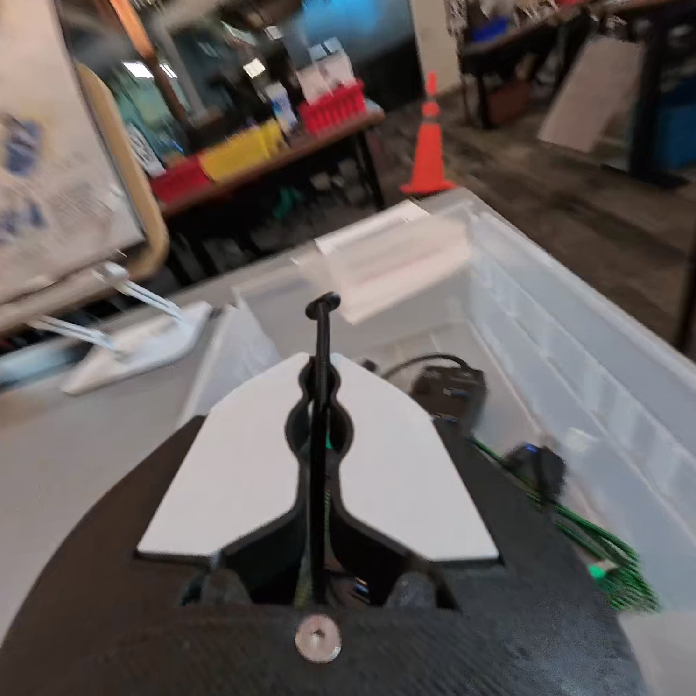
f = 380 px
Which is the more distant of the spot at pixel (19, 584) and the spot at pixel (263, 560)?
A. the spot at pixel (263, 560) B. the spot at pixel (19, 584)
B. the spot at pixel (19, 584)
Which is the more distant of the spot at pixel (74, 638) and the spot at pixel (347, 478)?
A. the spot at pixel (347, 478) B. the spot at pixel (74, 638)
A. the spot at pixel (347, 478)
Which is the more distant of the spot at pixel (530, 235) and the spot at pixel (356, 85)?
A. the spot at pixel (530, 235) B. the spot at pixel (356, 85)
A. the spot at pixel (530, 235)
Camera distance of the spot at pixel (547, 529)?
A. 108 mm B. 165 mm C. 70 mm
C. 70 mm
Not the pixel distance, the real one: how far is the spot at pixel (356, 85) from the spot at pixel (547, 529)?
A. 1850 mm B. 800 mm C. 1217 mm
A. 1850 mm
